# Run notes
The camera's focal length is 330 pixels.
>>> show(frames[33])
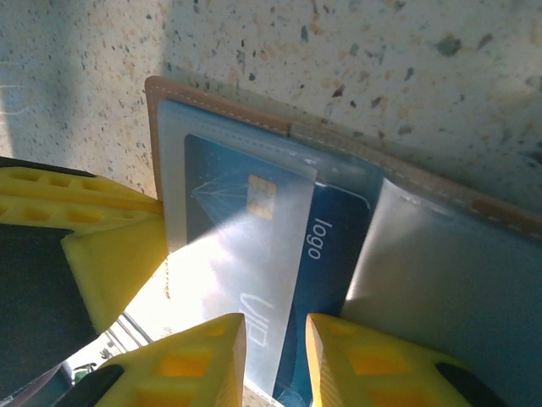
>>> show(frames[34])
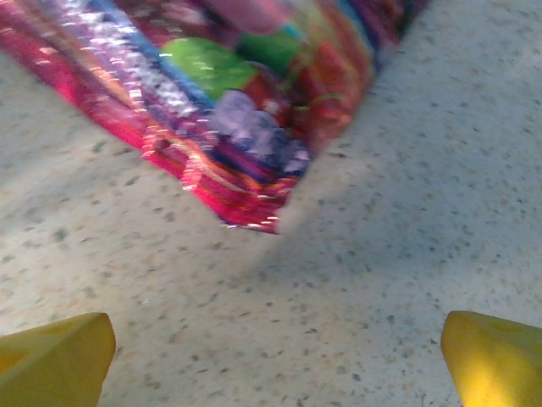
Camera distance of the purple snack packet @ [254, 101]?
~8.7 cm.
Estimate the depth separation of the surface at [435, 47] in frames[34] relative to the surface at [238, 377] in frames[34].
~3.0 cm.
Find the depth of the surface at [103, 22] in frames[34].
~7.9 cm.
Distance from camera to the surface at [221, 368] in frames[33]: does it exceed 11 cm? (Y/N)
N.
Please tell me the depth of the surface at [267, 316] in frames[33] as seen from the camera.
~10.1 cm.
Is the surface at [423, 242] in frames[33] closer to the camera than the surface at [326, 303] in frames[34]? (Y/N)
Y.
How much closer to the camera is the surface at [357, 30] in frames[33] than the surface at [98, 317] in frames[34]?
2.0 cm.
